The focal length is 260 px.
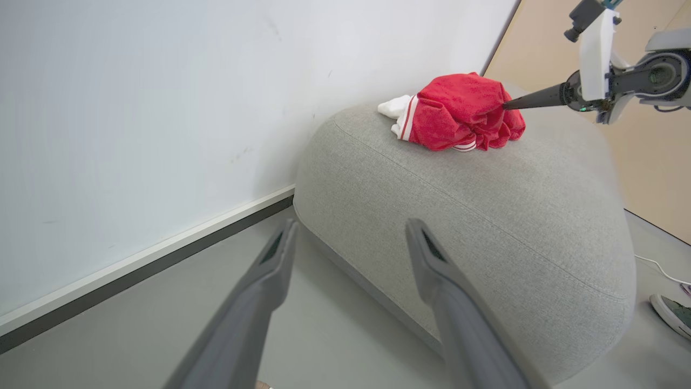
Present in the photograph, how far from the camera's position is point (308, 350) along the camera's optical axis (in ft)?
1.571

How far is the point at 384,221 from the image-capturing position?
419mm

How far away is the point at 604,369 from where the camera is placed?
1.952ft

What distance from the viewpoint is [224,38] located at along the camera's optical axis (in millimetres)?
369

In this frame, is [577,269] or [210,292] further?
[210,292]

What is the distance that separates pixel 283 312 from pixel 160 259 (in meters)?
0.259

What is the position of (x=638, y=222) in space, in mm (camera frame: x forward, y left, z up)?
(1149, -1367, -70)

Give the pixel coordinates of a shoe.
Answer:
(672, 316)

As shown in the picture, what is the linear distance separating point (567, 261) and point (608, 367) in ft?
1.863

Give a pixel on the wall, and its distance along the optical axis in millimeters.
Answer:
[135,107], 333 millimeters

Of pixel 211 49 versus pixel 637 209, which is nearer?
pixel 211 49

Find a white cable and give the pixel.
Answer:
(660,269)

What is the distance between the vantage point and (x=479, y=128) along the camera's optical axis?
0.407 meters

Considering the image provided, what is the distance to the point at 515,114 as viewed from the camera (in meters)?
0.420

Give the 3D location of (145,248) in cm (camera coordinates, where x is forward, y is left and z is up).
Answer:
(46.4, 36.1, -7.4)

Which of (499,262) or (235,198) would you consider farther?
(235,198)

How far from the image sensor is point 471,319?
0.212 feet

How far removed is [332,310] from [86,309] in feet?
1.440

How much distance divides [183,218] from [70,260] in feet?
0.559

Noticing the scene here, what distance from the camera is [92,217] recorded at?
1.200ft
